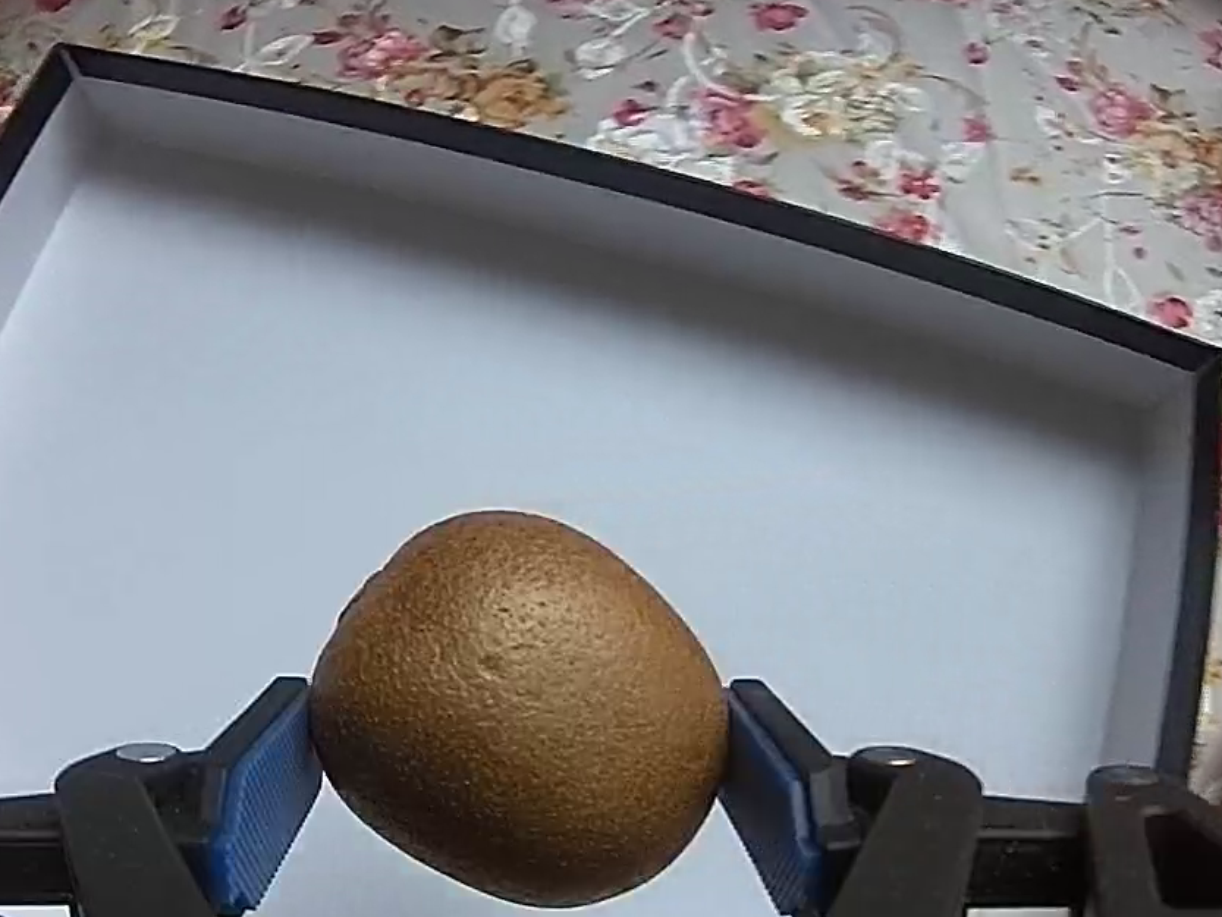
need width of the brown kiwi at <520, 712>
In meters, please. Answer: 0.049 meters, roughly.
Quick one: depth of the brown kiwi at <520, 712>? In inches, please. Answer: 4.6 inches, roughly.
